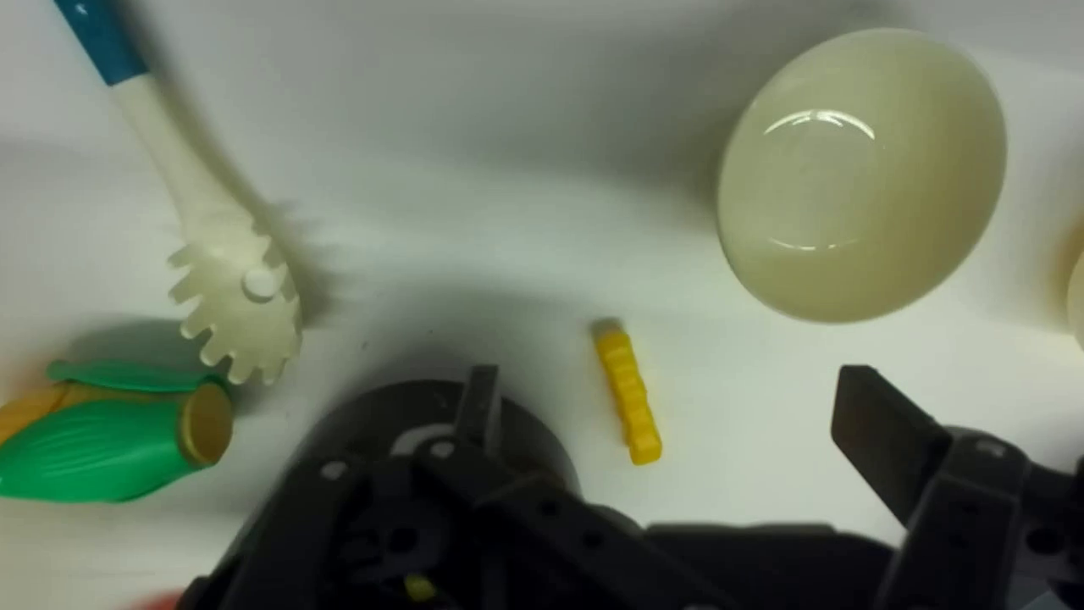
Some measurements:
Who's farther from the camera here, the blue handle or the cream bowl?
For the blue handle versus the cream bowl, the deeper object is the cream bowl.

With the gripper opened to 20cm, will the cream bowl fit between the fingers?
Yes.

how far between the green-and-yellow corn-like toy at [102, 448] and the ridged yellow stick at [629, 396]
The ridged yellow stick lies at a distance from the green-and-yellow corn-like toy of about 16.5cm.

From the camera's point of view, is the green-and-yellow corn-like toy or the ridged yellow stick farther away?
Ranking the ridged yellow stick and the green-and-yellow corn-like toy by depth, the farther comes out as the ridged yellow stick.

